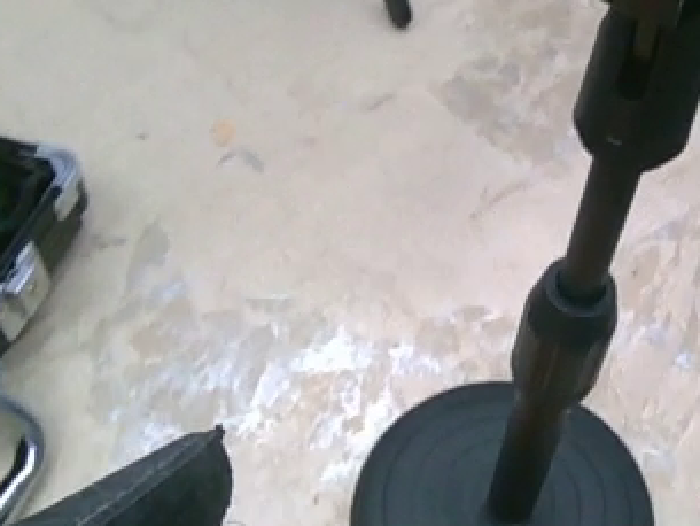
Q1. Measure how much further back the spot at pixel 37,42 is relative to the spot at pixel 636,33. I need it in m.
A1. 0.339 m

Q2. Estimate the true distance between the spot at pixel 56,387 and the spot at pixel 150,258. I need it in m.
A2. 0.066 m

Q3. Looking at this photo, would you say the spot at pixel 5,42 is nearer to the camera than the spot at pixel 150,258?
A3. no

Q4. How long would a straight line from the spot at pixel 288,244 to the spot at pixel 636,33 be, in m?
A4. 0.280 m

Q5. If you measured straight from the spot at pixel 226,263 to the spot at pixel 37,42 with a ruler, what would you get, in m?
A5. 0.159 m

